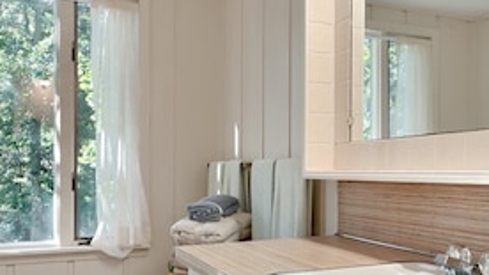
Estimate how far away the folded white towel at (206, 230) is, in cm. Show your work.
Edge pixels: (169, 232), (251, 225)
Physical span ≈ 39.6 cm
Apparent span = √((251 - 169)² + (232 - 225)²) = 82 px
Focal length ≈ 490 px
Depth = focal length · physical span / apparent span = 490 · 39.6 / 82 = 236.6 cm
